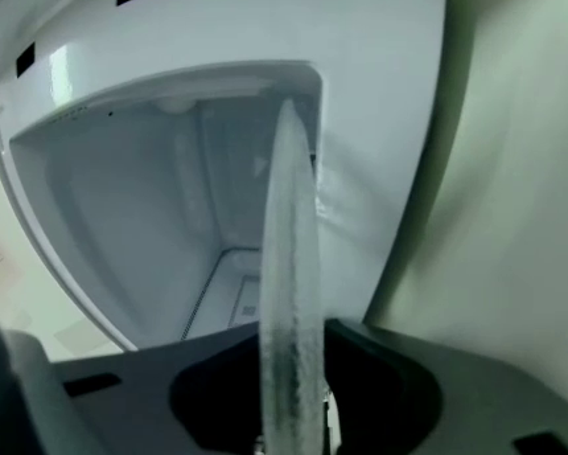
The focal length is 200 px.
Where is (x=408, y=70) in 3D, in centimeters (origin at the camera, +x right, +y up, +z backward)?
(4.0, 5.2, -4.7)

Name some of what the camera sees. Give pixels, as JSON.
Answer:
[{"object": "turntable plate", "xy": [285, 281]}]

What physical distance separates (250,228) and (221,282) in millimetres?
120

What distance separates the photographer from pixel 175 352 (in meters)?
0.058

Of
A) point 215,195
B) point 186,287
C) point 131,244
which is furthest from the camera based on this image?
point 215,195

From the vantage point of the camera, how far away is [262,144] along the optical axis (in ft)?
1.019

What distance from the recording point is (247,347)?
2.82 inches

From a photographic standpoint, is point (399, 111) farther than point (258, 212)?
No

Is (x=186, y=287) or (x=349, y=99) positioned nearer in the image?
(x=349, y=99)

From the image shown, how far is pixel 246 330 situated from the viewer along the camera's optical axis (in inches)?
3.19

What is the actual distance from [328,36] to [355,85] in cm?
1.9

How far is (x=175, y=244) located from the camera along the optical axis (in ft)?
0.804

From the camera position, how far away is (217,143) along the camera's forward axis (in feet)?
0.966

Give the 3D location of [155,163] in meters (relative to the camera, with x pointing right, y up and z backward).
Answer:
(-0.138, 0.067, -0.190)

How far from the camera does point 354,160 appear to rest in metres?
0.069

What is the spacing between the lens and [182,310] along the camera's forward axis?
26.6 centimetres

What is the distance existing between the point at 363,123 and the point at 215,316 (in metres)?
0.327

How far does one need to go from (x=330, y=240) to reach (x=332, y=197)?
0.020 m
